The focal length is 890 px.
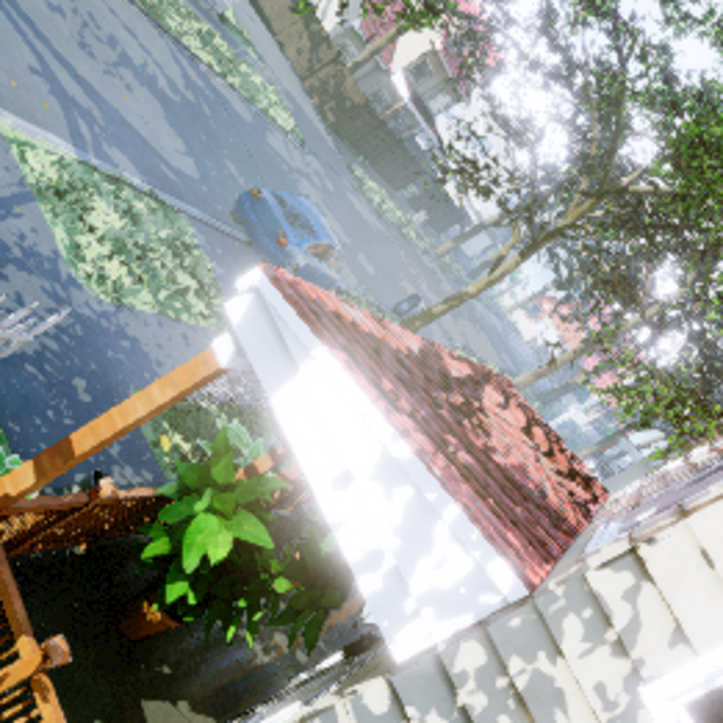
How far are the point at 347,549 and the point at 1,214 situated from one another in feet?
24.3

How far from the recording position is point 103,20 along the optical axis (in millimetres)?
17746

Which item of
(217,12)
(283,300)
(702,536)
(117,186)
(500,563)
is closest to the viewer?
(702,536)

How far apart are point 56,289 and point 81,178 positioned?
10.3ft

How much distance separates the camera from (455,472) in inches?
181

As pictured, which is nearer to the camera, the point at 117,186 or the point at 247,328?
the point at 247,328

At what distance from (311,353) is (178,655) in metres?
4.44

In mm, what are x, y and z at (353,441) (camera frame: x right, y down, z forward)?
(-36, 360, 4356)

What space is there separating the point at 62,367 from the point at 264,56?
1104 inches

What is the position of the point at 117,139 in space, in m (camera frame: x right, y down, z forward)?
(-4.13, -3.84, 14.86)

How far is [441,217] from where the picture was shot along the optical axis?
191ft

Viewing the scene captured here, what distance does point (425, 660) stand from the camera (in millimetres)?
4156

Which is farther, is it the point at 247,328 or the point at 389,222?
the point at 389,222

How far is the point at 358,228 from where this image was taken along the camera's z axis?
3247cm

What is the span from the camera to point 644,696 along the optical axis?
3850 mm

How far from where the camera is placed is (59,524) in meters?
6.24

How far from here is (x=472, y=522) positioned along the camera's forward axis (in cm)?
414

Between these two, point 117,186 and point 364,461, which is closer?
point 364,461

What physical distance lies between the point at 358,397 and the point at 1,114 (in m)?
9.29

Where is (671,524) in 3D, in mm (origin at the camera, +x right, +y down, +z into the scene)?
(1345, 681, 3888)

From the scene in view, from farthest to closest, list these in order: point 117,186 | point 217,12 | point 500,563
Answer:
point 217,12 > point 117,186 > point 500,563

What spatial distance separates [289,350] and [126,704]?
382 centimetres

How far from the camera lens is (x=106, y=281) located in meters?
11.5
